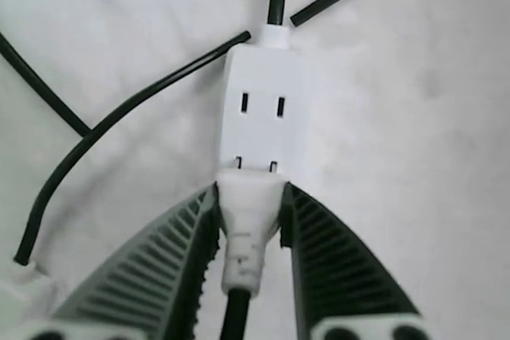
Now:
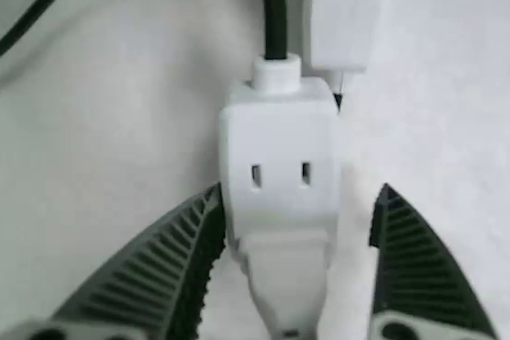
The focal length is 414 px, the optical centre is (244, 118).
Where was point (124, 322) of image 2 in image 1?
on the gripper
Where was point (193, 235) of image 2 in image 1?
on the gripper
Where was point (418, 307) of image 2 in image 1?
on the gripper
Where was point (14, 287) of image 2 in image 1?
out of view
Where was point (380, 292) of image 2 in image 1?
on the gripper
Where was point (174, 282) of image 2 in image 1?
on the gripper
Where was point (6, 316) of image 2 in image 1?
out of view
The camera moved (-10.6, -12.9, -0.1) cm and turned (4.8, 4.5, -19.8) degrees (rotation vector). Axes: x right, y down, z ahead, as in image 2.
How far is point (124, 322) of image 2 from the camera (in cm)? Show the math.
Match in image 1: it moves with the camera, so can't triangulate
Estimated depth ≈ 8.0 cm
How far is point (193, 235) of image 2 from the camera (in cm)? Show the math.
Match in image 1: it moves with the camera, so can't triangulate
Estimated depth ≈ 10.6 cm
